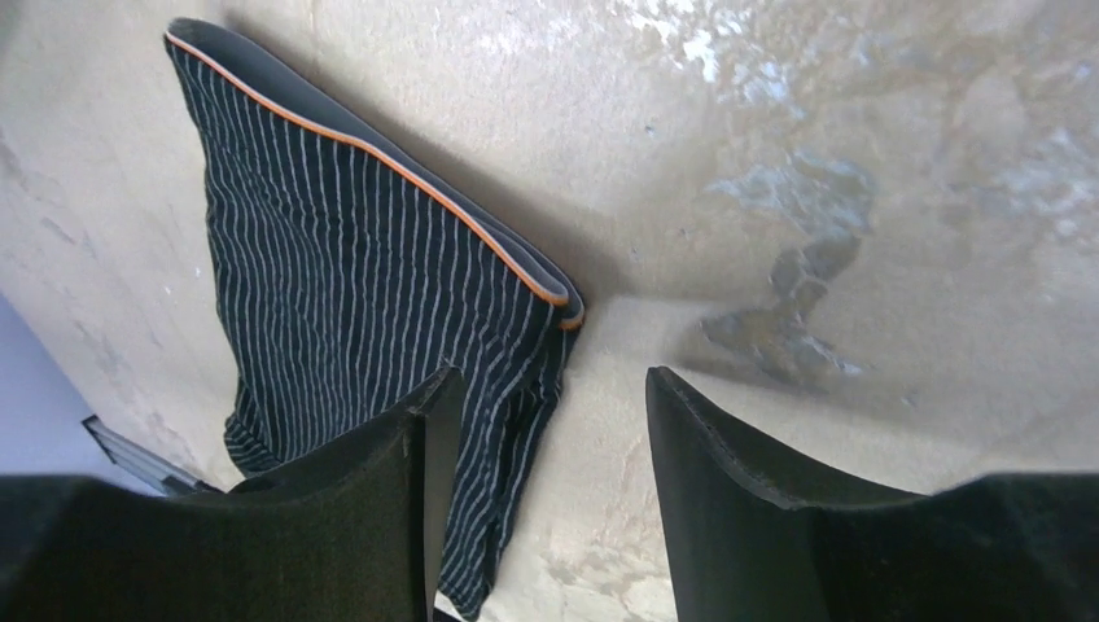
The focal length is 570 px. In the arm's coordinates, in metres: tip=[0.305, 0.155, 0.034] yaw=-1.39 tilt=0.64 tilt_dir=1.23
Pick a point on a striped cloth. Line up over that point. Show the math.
Striped cloth: at (382, 285)
Spot straight below the gripper: (596, 335)
Gap right in the picture ≈ -0.075 m
Gap up in the picture ≈ 0.000 m
Picture right, in the arm's axes = (cos(yaw), sin(yaw)) = (cos(-1.39), sin(-1.39)) = (0.180, -0.984)
Picture up, in the arm's axes = (-sin(yaw), cos(yaw)) = (0.984, 0.180)
Move = gap right × picture right + gap up × picture up = -0.075 × (0.180, -0.984) + 0.000 × (0.984, 0.180) = (-0.013, 0.074) m
Target = tip + move = (0.305, 0.155) + (-0.013, 0.074) = (0.292, 0.229) m
Length of the move = √((-0.013)² + 0.074²) = 0.075 m
Already lined up (within 0.02 m)? 0.075 ≥ 0.02, so no
